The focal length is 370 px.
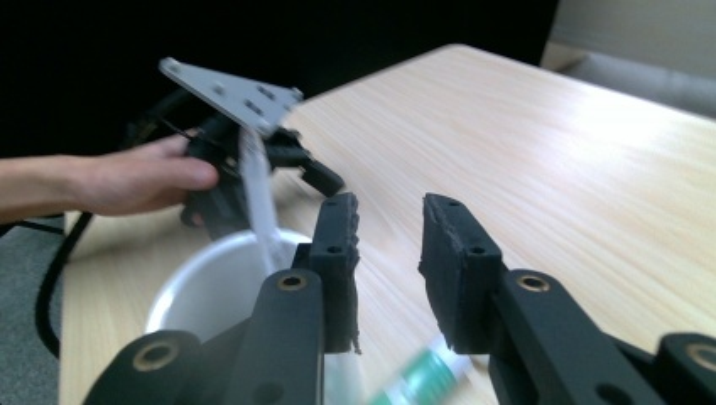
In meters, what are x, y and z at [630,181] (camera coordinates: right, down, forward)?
(0.243, -0.018, 0.323)

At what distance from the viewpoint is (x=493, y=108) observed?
44.5 centimetres

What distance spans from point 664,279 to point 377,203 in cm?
22.0

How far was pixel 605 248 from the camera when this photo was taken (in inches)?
10.77

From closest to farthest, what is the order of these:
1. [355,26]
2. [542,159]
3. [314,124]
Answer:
[542,159] → [314,124] → [355,26]

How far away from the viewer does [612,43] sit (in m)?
1.46

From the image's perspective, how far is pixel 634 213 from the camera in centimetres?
29.5

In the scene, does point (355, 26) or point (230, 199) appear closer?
point (230, 199)

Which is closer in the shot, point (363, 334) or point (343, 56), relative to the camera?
point (363, 334)

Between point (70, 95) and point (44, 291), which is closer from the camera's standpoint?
point (44, 291)

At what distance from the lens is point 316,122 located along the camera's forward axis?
47.8cm

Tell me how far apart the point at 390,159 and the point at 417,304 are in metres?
0.18

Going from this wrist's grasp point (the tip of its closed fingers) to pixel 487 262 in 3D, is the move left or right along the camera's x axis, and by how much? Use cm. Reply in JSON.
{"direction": "right", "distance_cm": 1.7}

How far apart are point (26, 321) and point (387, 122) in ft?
4.39

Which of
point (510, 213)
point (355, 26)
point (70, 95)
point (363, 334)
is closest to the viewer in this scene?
point (363, 334)

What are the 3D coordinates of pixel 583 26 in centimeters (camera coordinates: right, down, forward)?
(93.6, -72.9, 150.8)

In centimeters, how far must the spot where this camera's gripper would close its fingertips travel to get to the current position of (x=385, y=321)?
16.0

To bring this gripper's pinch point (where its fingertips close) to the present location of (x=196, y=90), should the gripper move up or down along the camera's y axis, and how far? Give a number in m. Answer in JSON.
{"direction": "up", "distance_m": 0.073}

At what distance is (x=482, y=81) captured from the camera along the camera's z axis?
0.50 metres

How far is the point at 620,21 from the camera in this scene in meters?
1.40

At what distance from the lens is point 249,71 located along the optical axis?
0.81 m

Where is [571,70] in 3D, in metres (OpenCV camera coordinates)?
(1.119, -0.690, 1.904)

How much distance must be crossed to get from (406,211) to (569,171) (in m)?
0.16

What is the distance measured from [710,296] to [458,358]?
175mm

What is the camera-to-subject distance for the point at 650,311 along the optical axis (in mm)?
233

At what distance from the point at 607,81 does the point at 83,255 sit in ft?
6.99

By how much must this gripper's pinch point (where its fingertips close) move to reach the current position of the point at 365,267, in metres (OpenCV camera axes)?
(-0.002, 0.045, 0.178)
